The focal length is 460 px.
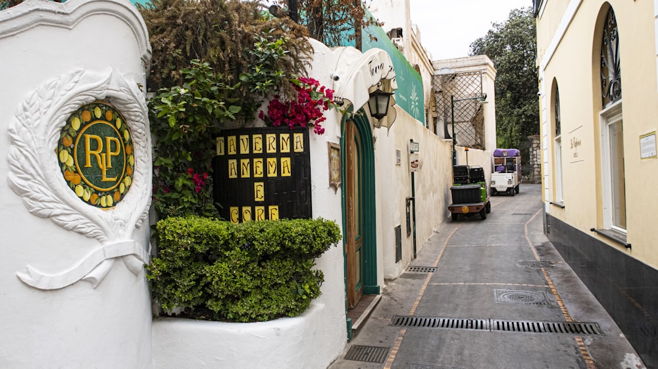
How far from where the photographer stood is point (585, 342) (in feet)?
18.4

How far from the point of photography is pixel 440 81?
2480 centimetres

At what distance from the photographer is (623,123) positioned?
18.3 feet

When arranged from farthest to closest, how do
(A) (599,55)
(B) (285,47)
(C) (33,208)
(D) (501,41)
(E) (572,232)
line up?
(D) (501,41), (E) (572,232), (A) (599,55), (B) (285,47), (C) (33,208)

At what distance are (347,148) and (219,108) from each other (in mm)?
2735

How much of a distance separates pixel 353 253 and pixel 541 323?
2769 millimetres

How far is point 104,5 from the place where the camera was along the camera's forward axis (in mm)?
3559

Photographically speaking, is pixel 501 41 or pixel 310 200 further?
pixel 501 41

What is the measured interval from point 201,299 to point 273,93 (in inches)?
84.9

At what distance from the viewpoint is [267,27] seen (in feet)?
15.1

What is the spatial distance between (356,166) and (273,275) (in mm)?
3554

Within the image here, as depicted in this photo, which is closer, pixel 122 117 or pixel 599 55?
pixel 122 117

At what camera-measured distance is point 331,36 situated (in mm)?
6641

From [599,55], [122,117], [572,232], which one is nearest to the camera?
[122,117]

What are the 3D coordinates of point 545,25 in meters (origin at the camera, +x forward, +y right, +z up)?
(11.82, 5.59, 4.10)

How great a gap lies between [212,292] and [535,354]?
3.75m

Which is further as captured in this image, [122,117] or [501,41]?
[501,41]

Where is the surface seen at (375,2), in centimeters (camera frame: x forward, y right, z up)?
(1616, 163, 640)

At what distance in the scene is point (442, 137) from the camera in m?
24.9

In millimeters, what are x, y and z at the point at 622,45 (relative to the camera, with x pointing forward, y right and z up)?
(5418, 3464, 1641)

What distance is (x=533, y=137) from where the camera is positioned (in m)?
35.5

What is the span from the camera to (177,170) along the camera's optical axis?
4465mm

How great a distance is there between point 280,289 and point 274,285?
3.0 inches
